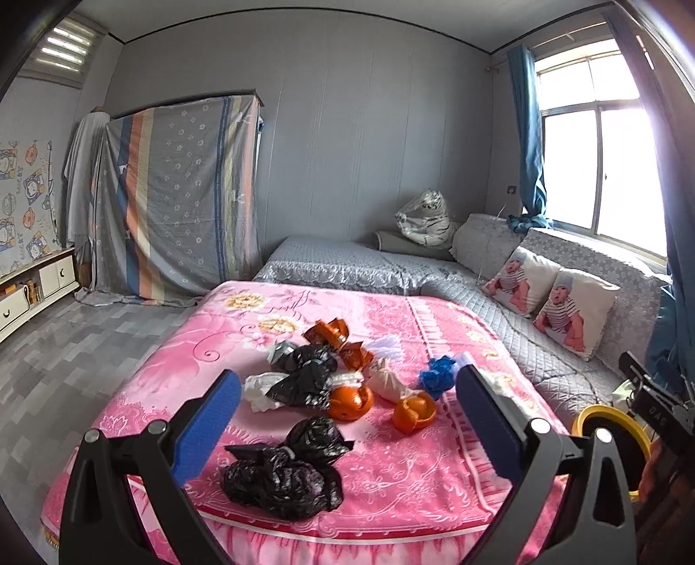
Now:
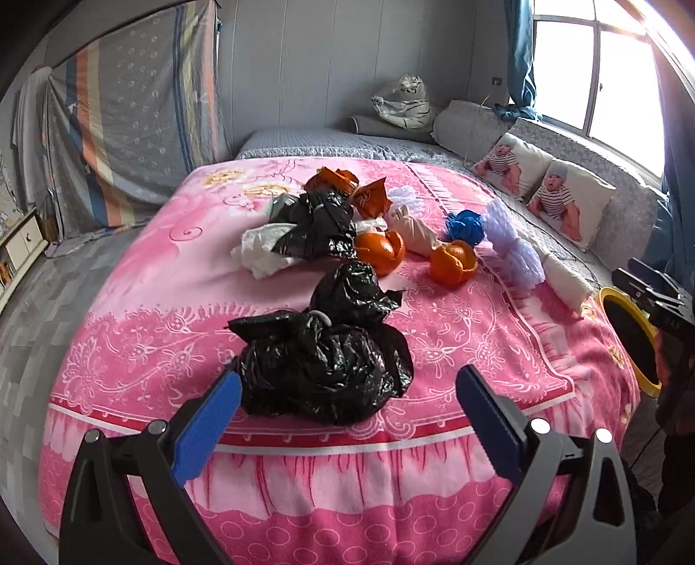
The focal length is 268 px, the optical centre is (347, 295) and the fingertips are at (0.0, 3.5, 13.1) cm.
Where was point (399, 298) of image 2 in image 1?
[351, 445]
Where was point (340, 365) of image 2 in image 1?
[285, 486]
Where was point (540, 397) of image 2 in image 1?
[453, 526]
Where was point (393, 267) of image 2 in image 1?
[360, 414]
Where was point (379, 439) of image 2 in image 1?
[311, 534]
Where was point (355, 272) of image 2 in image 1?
[316, 425]
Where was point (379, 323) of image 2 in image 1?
[326, 463]
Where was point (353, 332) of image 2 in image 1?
[302, 467]
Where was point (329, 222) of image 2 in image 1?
[309, 380]
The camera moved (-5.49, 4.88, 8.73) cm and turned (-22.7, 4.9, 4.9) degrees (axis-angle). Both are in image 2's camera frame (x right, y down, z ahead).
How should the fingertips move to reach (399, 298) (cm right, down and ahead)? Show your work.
Match in image 1: (351, 445)
Lens distortion: significant, but it mostly cancels in the depth
Corrected for the turn = (351, 445) rotated by (22.7, -4.9, -4.9) degrees = (336, 326)
Parallax in x = 336 - 399 = -63 px
Pixels from centre = 336 - 347 = -11 px
Depth = (focal length * move right - pixels from centre * move ahead) / parallax = (268 * (-5.49) - (-11) * 8.73) / (-63) = (-1471.32 - (-96.03)) / (-63) = -1375.29 / (-63) = 21.8 cm
Right of the camera = (x - centre x) * depth / focal length = (399 - 347) * 21.8 / 268 = 4.2 cm
Down from the camera = (y - centre y) * depth / focal length = (298 - 295) * 21.8 / 268 = 0.2 cm
Offset = (right, down, depth) - fingertips = (4.2, 0.2, 21.8) - (0.0, 3.5, 13.1) = (4.2, -3.3, 8.7) cm
Between the fingers? no
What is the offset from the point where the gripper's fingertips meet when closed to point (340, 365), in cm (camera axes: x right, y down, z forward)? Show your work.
Match in image 1: (285, 486)
Lens distortion: too large to triangulate
Estimated depth ≈ 13.6 cm
Right of the camera = (x - centre x) * depth / focal length = (340 - 347) * 13.6 / 268 = -0.4 cm
Down from the camera = (y - centre y) * depth / focal length = (365 - 295) * 13.6 / 268 = 3.6 cm
Offset = (right, down, depth) - fingertips = (-0.4, 3.6, 13.6) - (0.0, 3.5, 13.1) = (-0.4, 0.1, 0.5) cm
Between the fingers? yes
